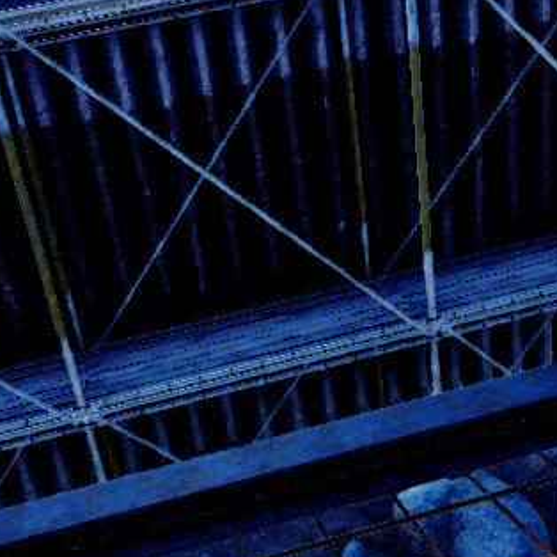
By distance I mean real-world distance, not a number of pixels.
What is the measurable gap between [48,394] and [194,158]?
3.41 meters

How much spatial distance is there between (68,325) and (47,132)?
252cm

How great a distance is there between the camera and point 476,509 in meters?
6.48

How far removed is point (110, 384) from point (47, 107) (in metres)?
3.35

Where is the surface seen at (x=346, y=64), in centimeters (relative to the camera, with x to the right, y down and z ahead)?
(76, -263, 718)

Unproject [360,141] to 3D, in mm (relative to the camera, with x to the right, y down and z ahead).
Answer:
(994, -1808, 7732)

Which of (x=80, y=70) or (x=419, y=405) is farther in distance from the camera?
(x=80, y=70)

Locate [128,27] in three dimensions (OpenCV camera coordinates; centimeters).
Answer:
(-174, -287, 621)

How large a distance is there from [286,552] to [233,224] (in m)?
4.94

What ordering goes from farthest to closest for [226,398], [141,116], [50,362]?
[226,398] > [50,362] > [141,116]

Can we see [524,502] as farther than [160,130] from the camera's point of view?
No

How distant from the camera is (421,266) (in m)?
8.39

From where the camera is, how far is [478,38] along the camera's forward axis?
7821 mm

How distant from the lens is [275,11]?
6.85 meters

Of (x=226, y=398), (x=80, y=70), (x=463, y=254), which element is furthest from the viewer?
(x=463, y=254)

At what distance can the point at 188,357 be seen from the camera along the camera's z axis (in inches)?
265

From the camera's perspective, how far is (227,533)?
3514mm

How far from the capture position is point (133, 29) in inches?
255

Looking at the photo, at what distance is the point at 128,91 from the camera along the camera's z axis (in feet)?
21.4

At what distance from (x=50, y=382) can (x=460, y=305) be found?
4974mm

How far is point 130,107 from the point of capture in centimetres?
659

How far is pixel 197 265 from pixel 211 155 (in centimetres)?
144

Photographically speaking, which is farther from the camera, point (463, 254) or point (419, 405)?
point (463, 254)
